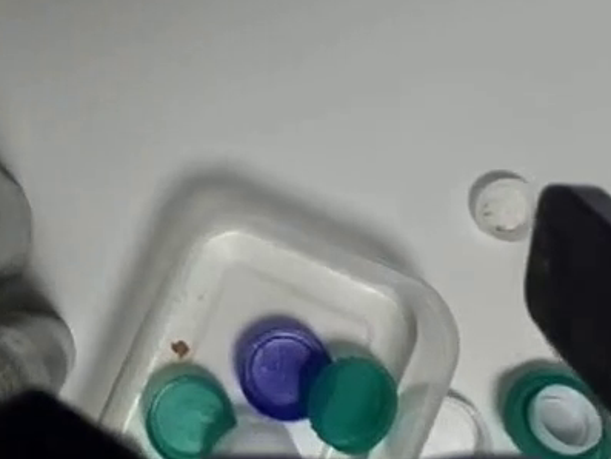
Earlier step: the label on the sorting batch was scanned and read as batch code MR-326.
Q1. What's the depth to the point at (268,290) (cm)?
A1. Roughly 48.9 cm.

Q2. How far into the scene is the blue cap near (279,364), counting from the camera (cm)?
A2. Roughly 47.9 cm.

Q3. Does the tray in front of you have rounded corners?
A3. Yes, its corners are rounded.

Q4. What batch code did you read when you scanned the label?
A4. MR-326

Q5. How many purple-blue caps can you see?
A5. Just one.

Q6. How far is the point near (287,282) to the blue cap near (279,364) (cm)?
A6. Roughly 3.6 cm.

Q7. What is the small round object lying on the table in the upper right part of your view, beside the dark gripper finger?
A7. It is a small white cap.

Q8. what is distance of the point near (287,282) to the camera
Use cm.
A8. Roughly 49.0 cm.

